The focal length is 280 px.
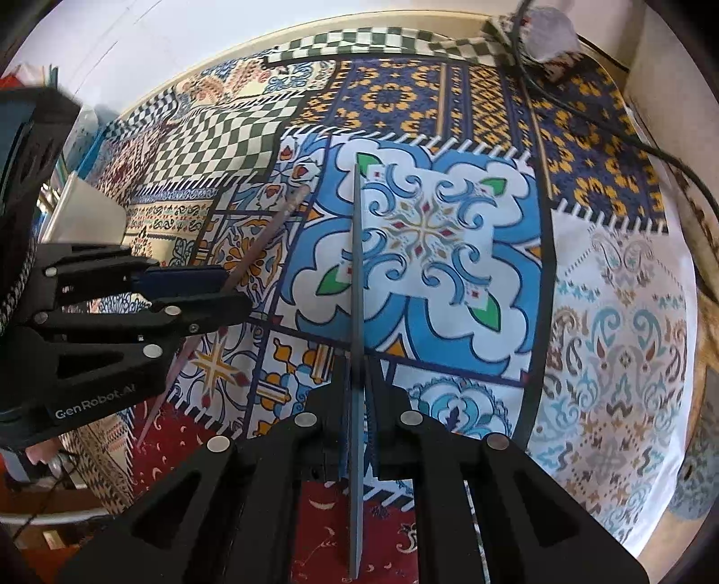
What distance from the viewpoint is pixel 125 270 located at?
0.105 m

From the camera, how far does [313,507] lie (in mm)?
113

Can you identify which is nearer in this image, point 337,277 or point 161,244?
point 337,277

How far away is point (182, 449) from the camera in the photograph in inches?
5.46

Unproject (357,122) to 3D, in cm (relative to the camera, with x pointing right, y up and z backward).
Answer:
(0.4, 12.3, -16.8)

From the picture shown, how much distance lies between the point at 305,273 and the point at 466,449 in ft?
0.363

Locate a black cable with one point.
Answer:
(606, 128)

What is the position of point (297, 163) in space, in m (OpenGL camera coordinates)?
(-0.036, 0.089, -0.168)

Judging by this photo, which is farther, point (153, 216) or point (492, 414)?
point (153, 216)

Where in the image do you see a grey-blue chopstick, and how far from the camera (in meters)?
(357, 270), 0.134 meters

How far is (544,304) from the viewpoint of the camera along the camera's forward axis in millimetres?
110

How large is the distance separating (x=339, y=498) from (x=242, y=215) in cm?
17.8

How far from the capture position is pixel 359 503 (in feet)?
0.346

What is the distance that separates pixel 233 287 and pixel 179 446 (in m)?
0.116

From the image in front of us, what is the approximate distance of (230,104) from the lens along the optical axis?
8.75 inches

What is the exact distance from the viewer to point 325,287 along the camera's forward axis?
13.8cm

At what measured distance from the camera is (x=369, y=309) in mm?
130

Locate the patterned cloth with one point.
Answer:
(620, 324)

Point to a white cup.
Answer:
(86, 216)

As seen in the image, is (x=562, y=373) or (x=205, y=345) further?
(x=205, y=345)
